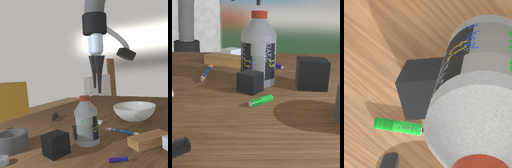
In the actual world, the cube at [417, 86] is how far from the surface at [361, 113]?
93 mm.
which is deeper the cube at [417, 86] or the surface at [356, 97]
The surface at [356, 97].
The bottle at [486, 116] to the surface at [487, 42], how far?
62 mm.
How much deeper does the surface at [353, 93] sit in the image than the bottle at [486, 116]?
150 mm.
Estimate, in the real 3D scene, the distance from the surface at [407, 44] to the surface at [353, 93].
74 mm.
